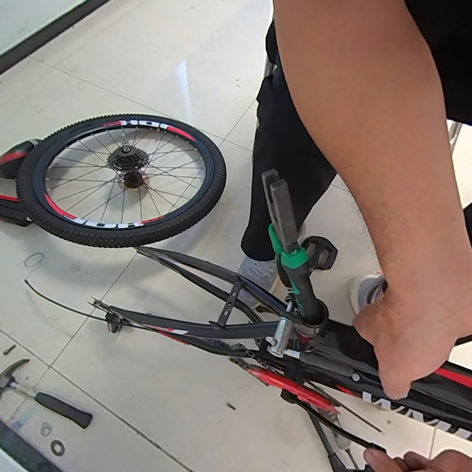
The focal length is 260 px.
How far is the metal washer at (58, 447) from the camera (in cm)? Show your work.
Edge pixels: (57, 439), (57, 456)
True size ≈ 3.3 cm
Size in the image = 456 - 439 = 17 px
Distance from the camera = focal length × true size / size in the image = 260 × 3.3 / 17 = 50.5 cm
